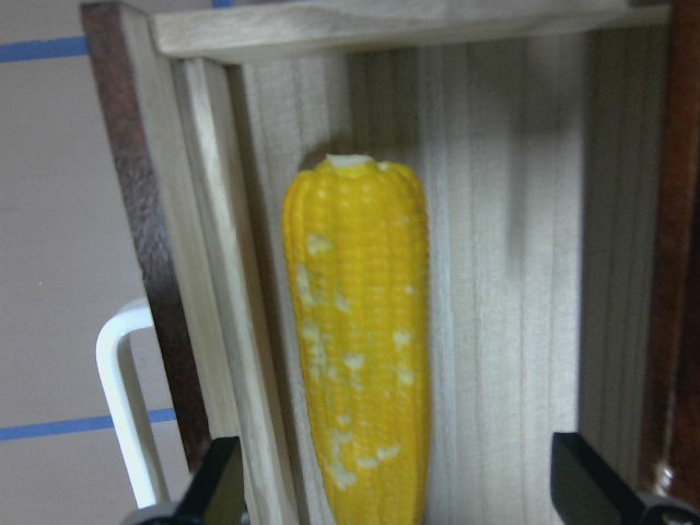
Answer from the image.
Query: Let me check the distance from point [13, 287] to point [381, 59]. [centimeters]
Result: 27.8
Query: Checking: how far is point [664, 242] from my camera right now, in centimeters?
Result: 12.6
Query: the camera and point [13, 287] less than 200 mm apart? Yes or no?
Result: No
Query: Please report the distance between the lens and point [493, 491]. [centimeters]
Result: 24.3
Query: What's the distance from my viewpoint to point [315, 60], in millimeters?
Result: 180
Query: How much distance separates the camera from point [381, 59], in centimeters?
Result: 18.2
